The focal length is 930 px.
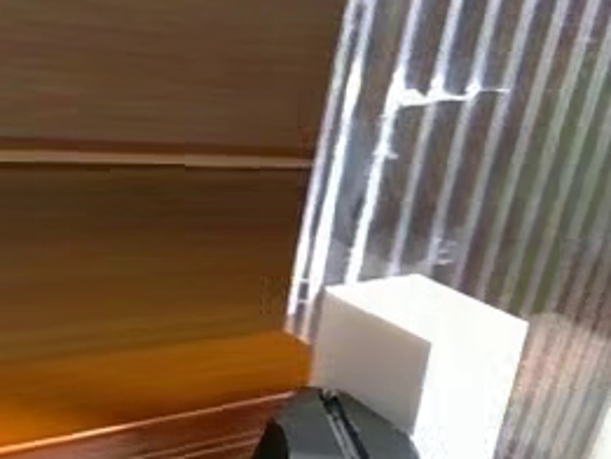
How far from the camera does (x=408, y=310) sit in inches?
4.21

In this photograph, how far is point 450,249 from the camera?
127mm

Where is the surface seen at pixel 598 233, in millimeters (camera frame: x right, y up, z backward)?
(45, -1, -147)

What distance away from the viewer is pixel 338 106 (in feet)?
0.36

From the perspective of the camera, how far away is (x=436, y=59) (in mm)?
115

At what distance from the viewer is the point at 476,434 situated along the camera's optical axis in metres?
0.11

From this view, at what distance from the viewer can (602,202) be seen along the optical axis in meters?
0.14

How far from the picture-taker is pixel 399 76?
0.367 feet

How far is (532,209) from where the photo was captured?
13.5cm

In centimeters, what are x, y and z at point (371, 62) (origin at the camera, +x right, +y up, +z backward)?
(0.7, 1.9, -10.9)

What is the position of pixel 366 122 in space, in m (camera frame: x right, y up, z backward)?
(0.007, 0.012, -0.112)

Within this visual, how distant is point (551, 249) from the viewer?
141 millimetres
